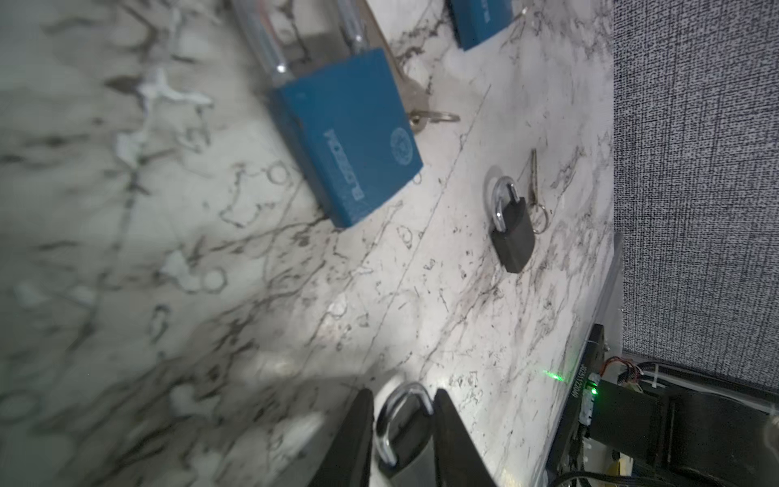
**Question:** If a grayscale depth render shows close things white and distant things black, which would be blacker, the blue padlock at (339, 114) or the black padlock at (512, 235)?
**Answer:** the black padlock

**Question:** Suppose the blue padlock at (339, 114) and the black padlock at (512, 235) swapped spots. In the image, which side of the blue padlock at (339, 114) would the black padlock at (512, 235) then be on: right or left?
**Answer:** left

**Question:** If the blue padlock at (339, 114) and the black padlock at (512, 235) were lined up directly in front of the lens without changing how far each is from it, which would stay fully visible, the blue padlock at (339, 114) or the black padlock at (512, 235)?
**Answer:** the blue padlock

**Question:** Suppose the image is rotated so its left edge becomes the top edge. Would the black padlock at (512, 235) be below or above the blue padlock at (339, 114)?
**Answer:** below

